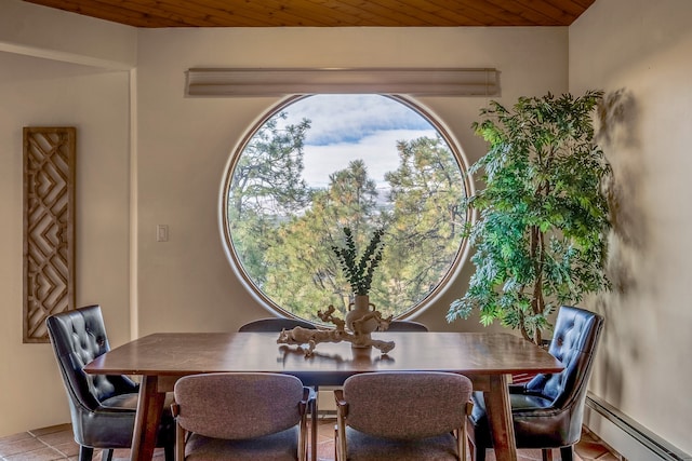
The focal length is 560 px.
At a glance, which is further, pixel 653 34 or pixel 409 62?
pixel 409 62

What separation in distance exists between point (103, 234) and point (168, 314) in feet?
2.19

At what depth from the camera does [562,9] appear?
341 centimetres

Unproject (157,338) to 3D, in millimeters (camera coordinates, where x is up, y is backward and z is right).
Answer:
(-505, -2602, -882)

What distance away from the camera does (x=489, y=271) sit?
310 cm

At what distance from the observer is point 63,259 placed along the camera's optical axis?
358 cm

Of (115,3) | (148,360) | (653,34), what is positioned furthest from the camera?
(115,3)

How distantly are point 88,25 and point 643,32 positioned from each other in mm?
3160

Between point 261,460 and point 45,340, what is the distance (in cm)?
234

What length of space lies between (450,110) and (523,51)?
625mm

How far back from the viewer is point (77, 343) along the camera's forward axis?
2402 millimetres

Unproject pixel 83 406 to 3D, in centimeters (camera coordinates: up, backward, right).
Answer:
(-71, -224, -105)

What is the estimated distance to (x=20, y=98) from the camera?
357 cm

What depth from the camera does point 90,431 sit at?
2.22m

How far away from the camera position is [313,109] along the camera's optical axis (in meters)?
3.84

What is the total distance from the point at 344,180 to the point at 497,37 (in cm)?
140

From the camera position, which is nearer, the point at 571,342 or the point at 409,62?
the point at 571,342

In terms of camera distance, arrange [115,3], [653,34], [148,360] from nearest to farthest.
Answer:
[148,360], [653,34], [115,3]

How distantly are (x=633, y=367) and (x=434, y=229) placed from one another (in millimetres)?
1470

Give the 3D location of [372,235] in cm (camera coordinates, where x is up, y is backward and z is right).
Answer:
(-4, -383, 18)

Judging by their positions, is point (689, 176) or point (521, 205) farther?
point (521, 205)

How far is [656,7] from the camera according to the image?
2.65 metres

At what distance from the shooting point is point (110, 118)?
12.0ft
